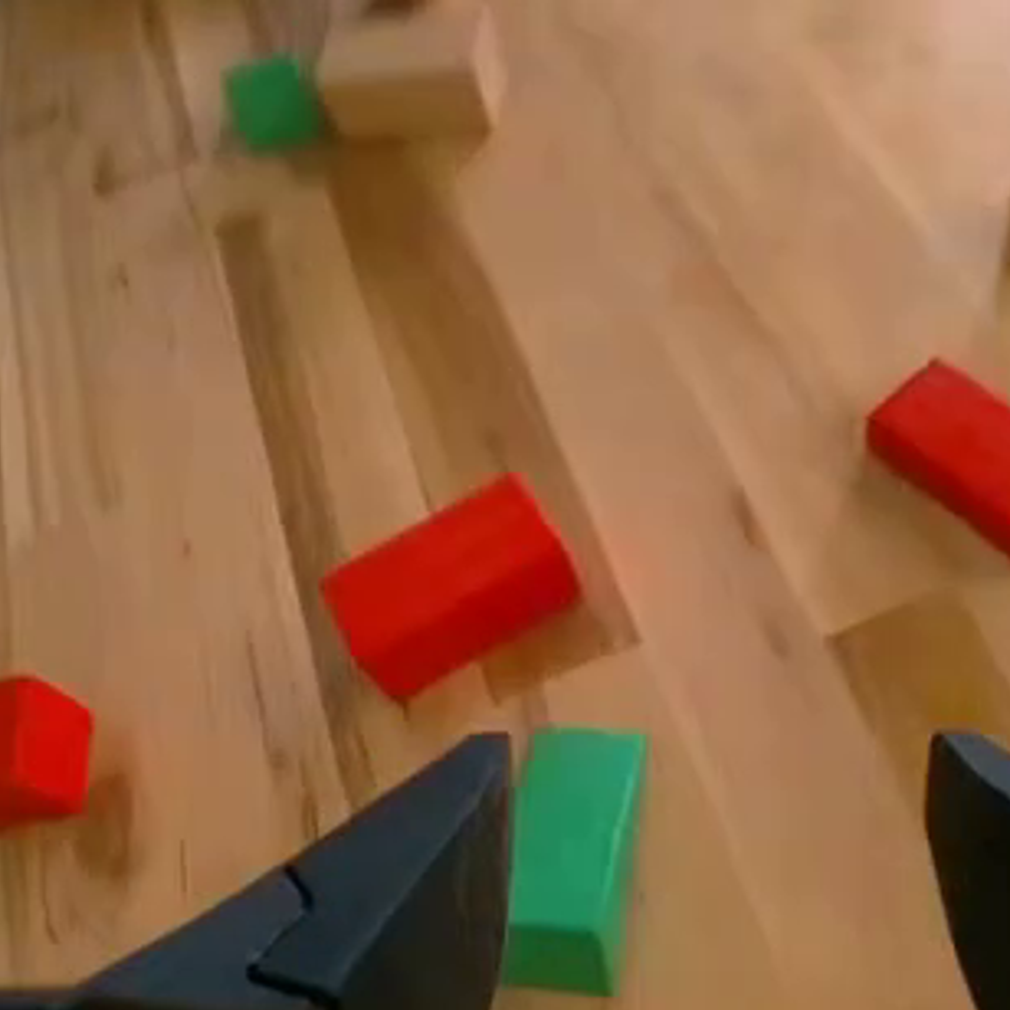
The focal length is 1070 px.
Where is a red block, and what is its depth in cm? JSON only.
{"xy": [450, 585], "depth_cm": 27.5}
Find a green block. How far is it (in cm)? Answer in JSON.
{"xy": [572, 857], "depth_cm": 24.7}
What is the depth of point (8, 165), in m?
0.439
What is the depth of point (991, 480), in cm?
28.3
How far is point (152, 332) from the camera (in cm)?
37.8
